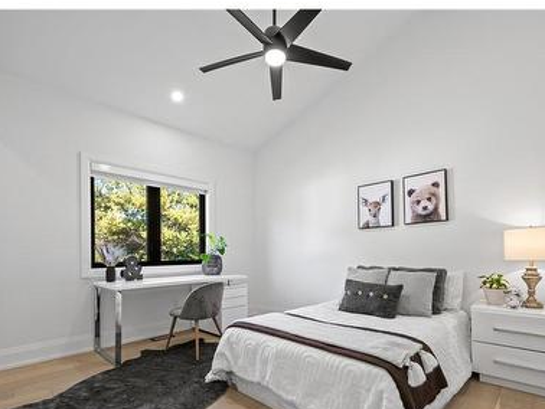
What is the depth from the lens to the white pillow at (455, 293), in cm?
285.4
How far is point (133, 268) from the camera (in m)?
3.28
